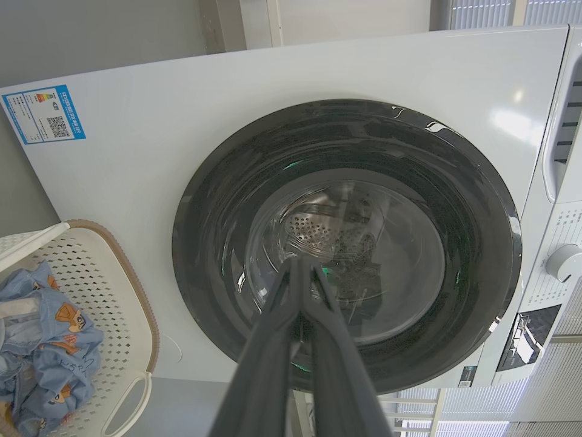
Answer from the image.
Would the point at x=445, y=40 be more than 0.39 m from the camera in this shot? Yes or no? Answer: No.
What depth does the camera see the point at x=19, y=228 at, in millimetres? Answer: 416 mm.
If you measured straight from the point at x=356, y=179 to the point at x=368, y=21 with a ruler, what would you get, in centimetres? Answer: 74.8 cm.
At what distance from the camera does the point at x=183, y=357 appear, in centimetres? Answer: 59.2 cm.
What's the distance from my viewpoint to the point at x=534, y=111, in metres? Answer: 0.290 m.
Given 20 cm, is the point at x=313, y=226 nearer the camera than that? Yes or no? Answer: No.
